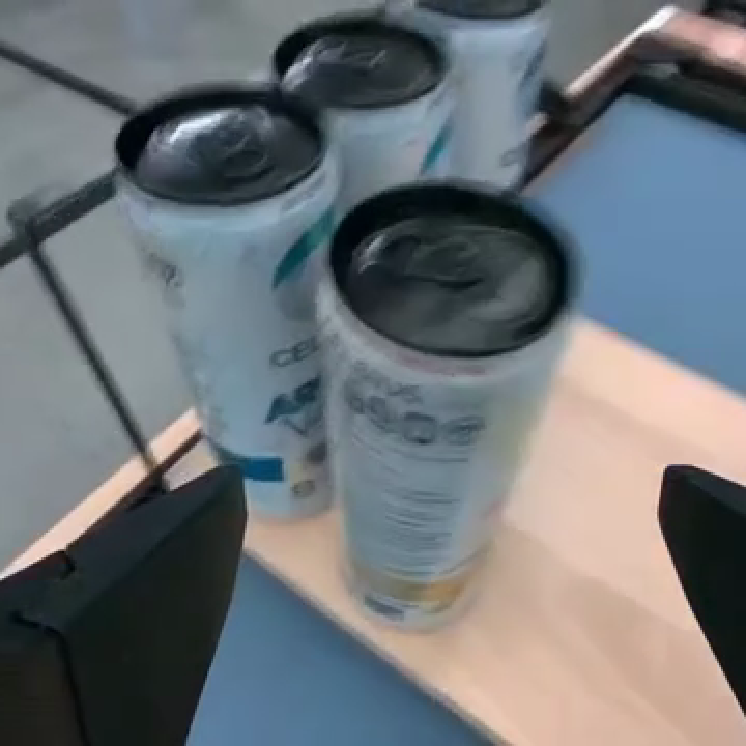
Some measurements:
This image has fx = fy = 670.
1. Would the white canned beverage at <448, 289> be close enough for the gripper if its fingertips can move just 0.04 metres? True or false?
False.
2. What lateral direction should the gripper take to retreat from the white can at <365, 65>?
right
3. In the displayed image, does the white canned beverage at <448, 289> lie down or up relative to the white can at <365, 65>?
down
